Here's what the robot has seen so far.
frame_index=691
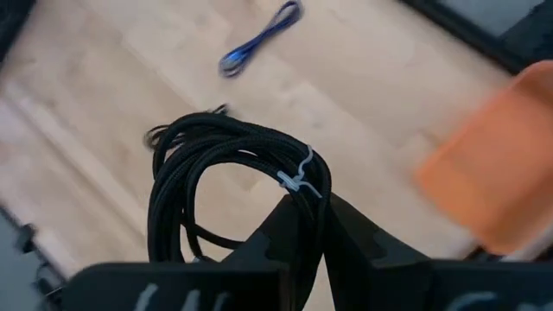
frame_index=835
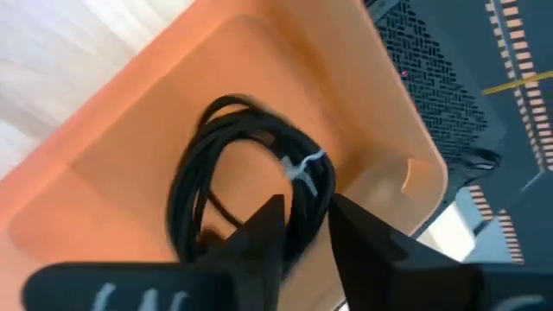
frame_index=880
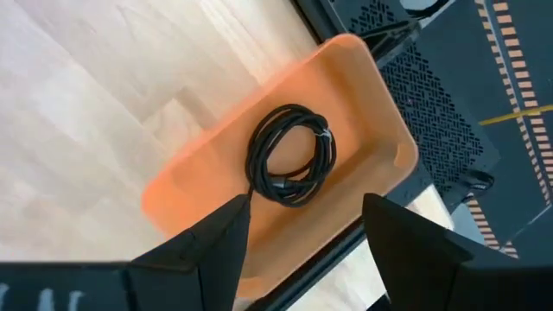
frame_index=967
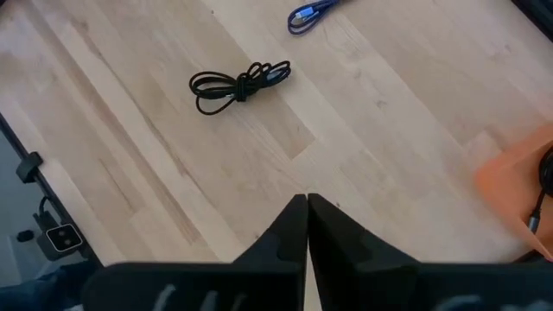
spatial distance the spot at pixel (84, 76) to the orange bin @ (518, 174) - 26.4 inches
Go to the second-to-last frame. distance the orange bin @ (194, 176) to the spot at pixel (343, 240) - 6.4 inches
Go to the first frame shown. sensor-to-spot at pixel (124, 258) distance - 19.5 inches
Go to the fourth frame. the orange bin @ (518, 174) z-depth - 13.7 inches
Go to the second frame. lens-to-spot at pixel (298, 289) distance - 5.3 inches
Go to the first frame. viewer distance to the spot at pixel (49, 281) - 20.5 inches
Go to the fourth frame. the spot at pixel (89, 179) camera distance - 19.0 inches
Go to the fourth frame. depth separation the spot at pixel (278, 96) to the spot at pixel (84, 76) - 2.6 inches
